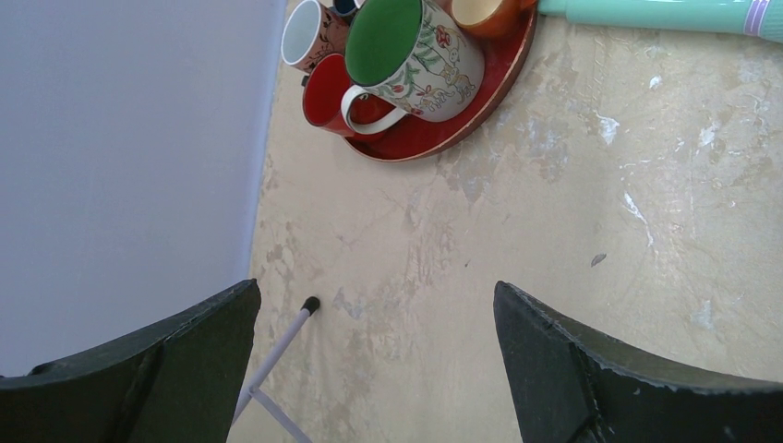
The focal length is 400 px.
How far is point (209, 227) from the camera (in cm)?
67.8
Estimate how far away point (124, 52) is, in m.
0.578
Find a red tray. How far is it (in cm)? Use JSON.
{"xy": [416, 138], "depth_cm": 46.8}
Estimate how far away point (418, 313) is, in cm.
44.1
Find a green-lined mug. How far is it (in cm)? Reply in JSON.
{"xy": [415, 62], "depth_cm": 35.1}
